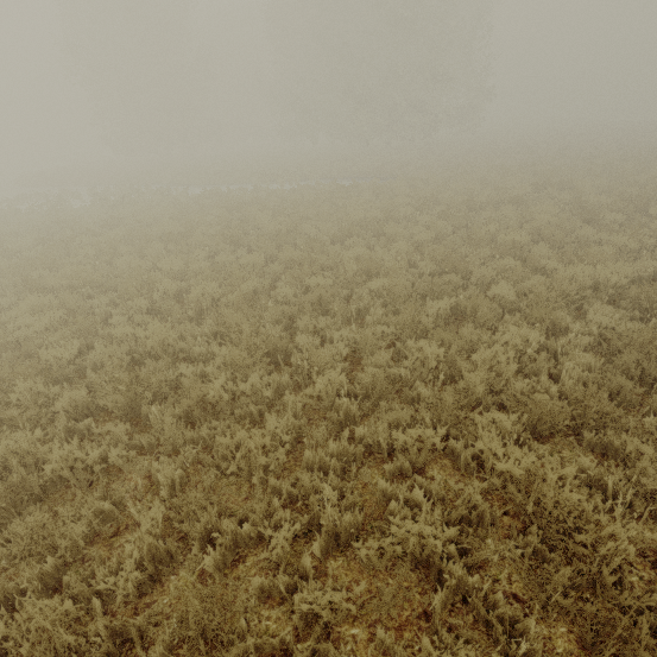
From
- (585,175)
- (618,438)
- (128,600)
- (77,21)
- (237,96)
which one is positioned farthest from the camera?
(237,96)

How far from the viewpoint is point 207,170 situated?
30389mm

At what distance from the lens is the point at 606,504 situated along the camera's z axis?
348 centimetres

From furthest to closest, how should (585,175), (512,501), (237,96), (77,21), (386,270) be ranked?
1. (237,96)
2. (77,21)
3. (585,175)
4. (386,270)
5. (512,501)

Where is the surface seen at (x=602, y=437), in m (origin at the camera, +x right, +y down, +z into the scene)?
(3.03, 1.21, 4.28)

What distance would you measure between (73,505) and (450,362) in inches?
195

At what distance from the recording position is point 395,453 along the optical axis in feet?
14.1

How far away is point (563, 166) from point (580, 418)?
2041 cm

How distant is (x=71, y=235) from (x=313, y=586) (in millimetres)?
13503

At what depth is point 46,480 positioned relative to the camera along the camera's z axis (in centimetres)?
409

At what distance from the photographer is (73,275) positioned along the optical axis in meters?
9.54

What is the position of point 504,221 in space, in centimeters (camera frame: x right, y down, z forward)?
(530, -322, 1175)

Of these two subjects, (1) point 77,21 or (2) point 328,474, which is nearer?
(2) point 328,474

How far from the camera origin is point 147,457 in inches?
172

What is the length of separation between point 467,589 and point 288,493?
1.80m

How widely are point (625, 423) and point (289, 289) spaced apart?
578 cm

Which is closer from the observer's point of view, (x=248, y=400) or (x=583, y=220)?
(x=248, y=400)

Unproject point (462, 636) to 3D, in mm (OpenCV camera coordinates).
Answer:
(973, 2245, 2767)

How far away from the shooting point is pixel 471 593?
3083 millimetres

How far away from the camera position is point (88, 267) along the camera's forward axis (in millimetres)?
9754

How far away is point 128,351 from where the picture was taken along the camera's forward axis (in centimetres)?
639

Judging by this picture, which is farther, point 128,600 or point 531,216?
point 531,216
